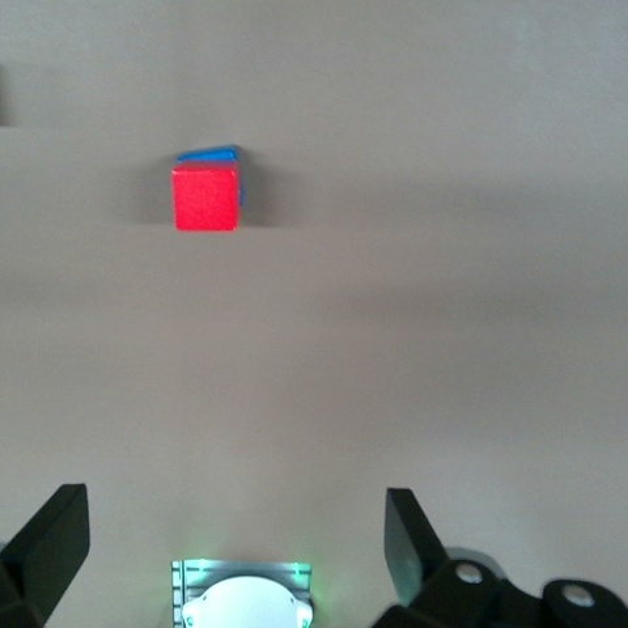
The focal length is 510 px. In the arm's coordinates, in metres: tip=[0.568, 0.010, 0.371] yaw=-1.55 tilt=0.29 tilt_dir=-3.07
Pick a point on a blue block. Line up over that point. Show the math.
Blue block: at (211, 155)
Going straight down, the gripper lands at: (255, 230)
Offset right in the image: about -0.036 m
Offset up in the image: about 0.076 m
Image right, in the arm's axes = (cos(yaw), sin(yaw)) = (cos(-1.55), sin(-1.55)) = (0.021, -1.000)
Image up, in the arm's axes = (-sin(yaw), cos(yaw)) = (1.000, 0.021)
Move = offset right * image right + offset up * image up = -0.036 * (0.021, -1.000) + 0.076 * (1.000, 0.021) = (0.075, 0.038) m
Target = tip + move = (0.568, 0.010) + (0.075, 0.038) = (0.643, 0.048) m
Length of the move = sqrt(0.075^2 + 0.038^2) = 0.084 m
Lined up before moving (within 0.02 m)? 0.084 >= 0.02, so no
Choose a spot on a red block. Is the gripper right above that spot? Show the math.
Red block: at (208, 198)
Going straight down, the gripper lands at: (255, 230)
Offset right in the image: about -0.035 m
Offset up in the image: about 0.049 m
Image right, in the arm's axes = (cos(yaw), sin(yaw)) = (cos(-1.55), sin(-1.55)) = (0.021, -1.000)
Image up, in the arm's axes = (-sin(yaw), cos(yaw)) = (1.000, 0.021)
Move = offset right * image right + offset up * image up = -0.035 * (0.021, -1.000) + 0.049 * (1.000, 0.021) = (0.048, 0.036) m
Target = tip + move = (0.568, 0.010) + (0.048, 0.036) = (0.616, 0.046) m
Length of the move = sqrt(0.048^2 + 0.036^2) = 0.060 m
Lined up (within 0.02 m)? 0.060 >= 0.02, so no
